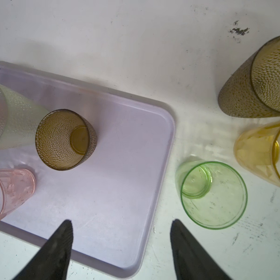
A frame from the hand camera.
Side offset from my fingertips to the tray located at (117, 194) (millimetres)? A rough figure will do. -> 6 mm to the left
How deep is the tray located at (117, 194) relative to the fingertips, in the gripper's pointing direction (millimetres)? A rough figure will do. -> 137 mm
